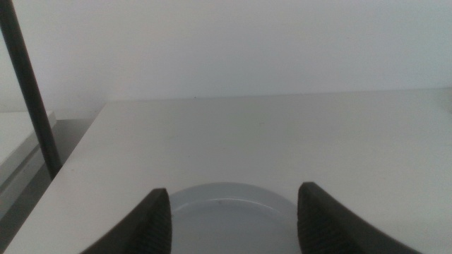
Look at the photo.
Centering the tool tip on the dark pole seen at (32, 92) calls for a sideways translation of 24.4 centimetres left.
To line the gripper up with the grey bowl seen at (226, 211) in its own frame, it must move 14.3 centimetres down.
The horizontal offset in the image from the tool tip to the grey bowl seen at (226, 211) is 0.3 centimetres left.
Projected onto the approach axis, the distance from the fingertips to the grey bowl seen at (226, 211) comes to 20.0 centimetres.
From the lens, the dark pole seen at (32, 92) is about 39.8 centimetres away.
